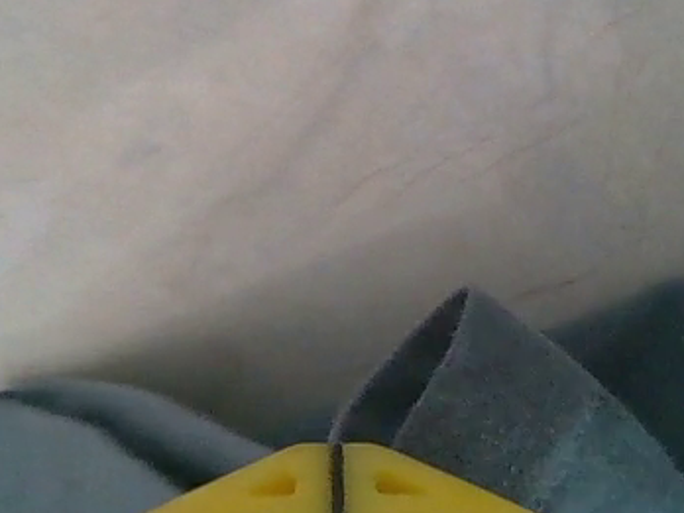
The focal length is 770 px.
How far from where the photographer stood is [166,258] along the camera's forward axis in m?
0.186

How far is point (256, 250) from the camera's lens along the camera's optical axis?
176 millimetres

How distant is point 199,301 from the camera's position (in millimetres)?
186

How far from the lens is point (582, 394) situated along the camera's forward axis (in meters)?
0.118

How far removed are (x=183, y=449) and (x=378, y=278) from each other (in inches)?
2.57

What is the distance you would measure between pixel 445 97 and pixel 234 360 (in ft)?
0.270

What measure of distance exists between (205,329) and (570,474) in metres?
0.101

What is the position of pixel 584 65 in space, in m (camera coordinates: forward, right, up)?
(0.138, 0.044, 0.035)

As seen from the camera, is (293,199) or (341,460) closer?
(341,460)

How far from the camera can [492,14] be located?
14.1 centimetres

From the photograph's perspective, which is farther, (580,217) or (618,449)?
(580,217)

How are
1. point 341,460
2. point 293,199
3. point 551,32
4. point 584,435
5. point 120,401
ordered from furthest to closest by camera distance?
point 120,401 > point 293,199 > point 551,32 > point 584,435 > point 341,460

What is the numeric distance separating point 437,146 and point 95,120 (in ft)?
0.274

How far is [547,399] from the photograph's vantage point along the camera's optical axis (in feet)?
0.383

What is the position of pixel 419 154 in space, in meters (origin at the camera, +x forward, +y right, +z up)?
(0.155, 0.016, 0.021)

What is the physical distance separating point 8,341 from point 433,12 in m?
0.149

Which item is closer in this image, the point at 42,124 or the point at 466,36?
the point at 466,36

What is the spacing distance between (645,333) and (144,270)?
114 mm

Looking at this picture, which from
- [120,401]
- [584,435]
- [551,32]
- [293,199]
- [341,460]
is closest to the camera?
[341,460]

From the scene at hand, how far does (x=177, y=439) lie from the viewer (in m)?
0.189

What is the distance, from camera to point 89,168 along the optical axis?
0.186 metres

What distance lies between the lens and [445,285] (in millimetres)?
162

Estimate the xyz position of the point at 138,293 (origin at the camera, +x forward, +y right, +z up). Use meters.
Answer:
(0.193, -0.051, -0.009)
